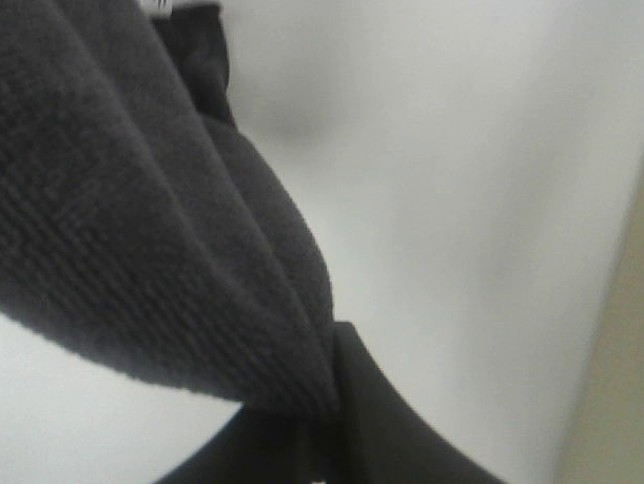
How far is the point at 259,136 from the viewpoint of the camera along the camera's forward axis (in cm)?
29.7

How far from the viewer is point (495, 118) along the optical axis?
0.302 metres

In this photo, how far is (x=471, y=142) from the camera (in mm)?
303

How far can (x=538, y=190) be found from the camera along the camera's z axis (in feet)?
1.010

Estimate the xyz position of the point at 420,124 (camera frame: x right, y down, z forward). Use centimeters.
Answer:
(5.6, -6.7, 30.0)

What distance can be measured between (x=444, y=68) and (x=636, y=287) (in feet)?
0.553

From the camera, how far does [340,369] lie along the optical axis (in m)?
0.095

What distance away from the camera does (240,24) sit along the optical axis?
0.290 meters

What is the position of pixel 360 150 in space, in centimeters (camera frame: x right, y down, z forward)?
(2.2, -5.3, 30.0)

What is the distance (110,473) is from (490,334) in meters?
0.235

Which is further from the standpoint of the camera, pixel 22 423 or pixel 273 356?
pixel 22 423

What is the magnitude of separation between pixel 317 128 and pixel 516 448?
22.5cm

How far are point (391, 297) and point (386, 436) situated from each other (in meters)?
0.238

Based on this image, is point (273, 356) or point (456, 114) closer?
point (273, 356)

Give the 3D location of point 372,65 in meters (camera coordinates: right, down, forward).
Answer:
(0.028, -0.099, 0.295)

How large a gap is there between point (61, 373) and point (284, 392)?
267 mm

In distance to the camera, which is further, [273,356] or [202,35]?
[202,35]

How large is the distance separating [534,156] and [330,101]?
12.2 cm

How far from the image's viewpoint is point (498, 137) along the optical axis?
0.303m

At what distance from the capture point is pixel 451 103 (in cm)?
29.9

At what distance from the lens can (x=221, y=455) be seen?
0.070 m
